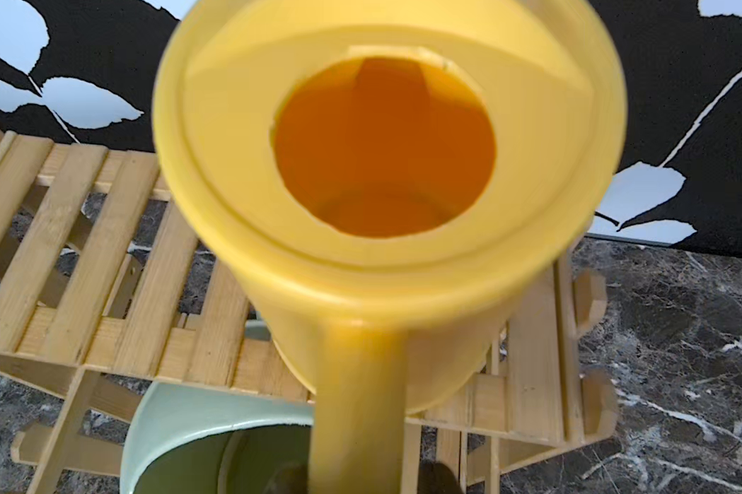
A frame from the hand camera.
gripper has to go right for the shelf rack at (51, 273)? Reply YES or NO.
NO
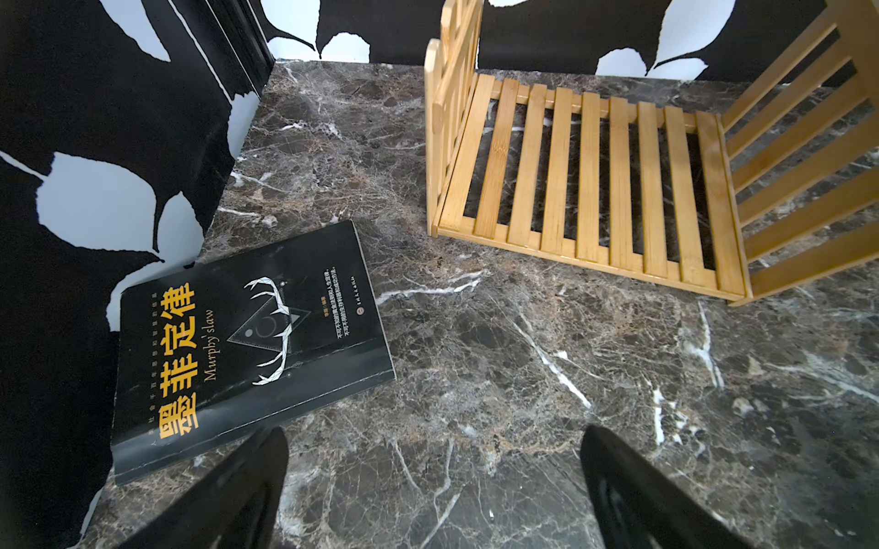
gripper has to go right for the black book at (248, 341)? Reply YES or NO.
NO
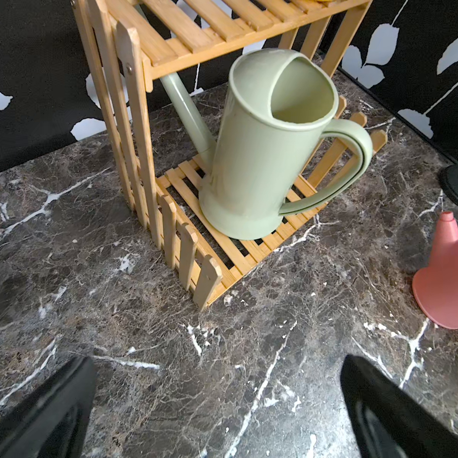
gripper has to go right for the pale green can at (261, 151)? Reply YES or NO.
YES
